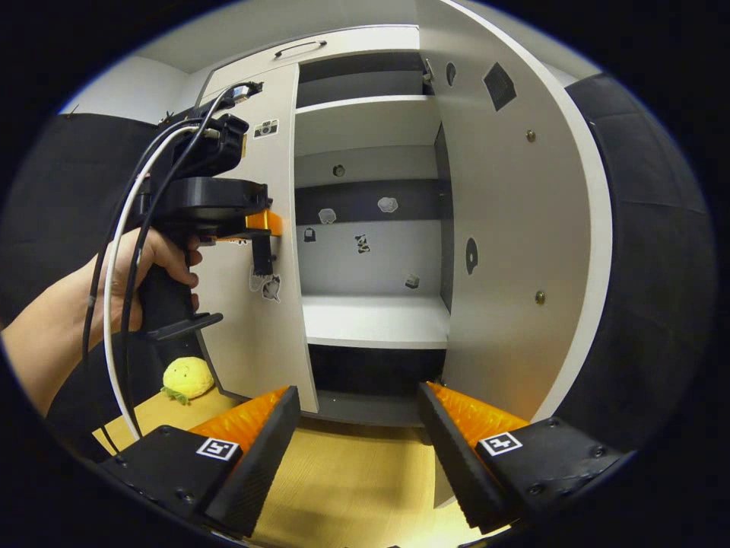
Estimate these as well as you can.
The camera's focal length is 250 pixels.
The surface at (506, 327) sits 15 cm from the camera.
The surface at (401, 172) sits 54 cm from the camera.
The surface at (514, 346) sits 13 cm from the camera.
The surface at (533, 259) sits 11 cm from the camera.
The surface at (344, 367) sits 58 cm from the camera.
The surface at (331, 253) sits 61 cm from the camera.
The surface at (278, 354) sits 37 cm from the camera.
